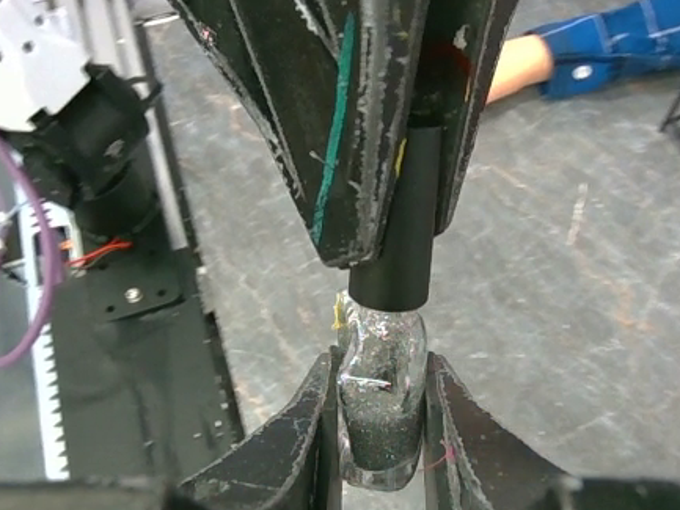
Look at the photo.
**Question:** What depth does the camera see the spot at pixel (380, 404) at?
**Answer:** about 116 millimetres

**Question:** camera to the spot at pixel (256, 322) distance pls
**Answer:** about 484 millimetres

**Question:** what is distance of the spot at pixel (553, 244) to the camera
**Answer:** about 498 millimetres

**Question:** Find the distance between the spot at pixel (476, 51) and the camera.
**Answer:** about 102 millimetres

